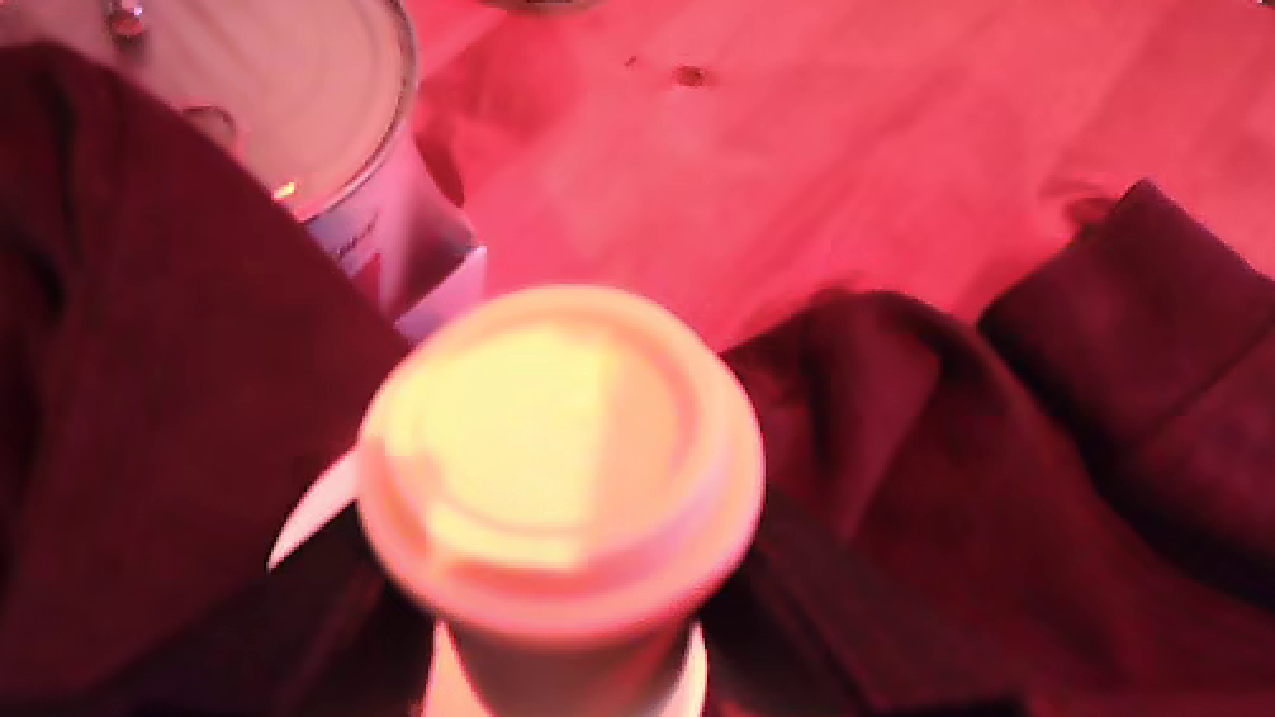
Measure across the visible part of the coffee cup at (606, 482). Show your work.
Real span ≈ 3.2 cm
Endpoints: (430, 609), (739, 387)
Apparent span = √((739 - 430)² + (609 - 387)²) = 380 px
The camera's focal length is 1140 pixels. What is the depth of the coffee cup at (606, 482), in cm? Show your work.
Depth = focal length · real span / apparent span = 1140 · 3.2 / 380 = 9.6 cm
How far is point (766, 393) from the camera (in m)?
0.302
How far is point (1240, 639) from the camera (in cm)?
29.8
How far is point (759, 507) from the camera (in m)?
0.096
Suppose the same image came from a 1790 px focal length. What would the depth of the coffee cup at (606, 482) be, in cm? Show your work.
Depth = focal length · real span / apparent span = 1790 · 3.2 / 380 = 15.1 cm
